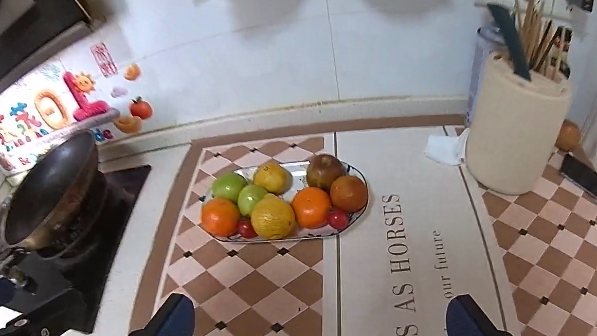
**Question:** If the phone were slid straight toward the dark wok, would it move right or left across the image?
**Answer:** left

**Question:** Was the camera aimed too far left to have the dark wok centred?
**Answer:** no

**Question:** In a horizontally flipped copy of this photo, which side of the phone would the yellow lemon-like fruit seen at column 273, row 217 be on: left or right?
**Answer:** right

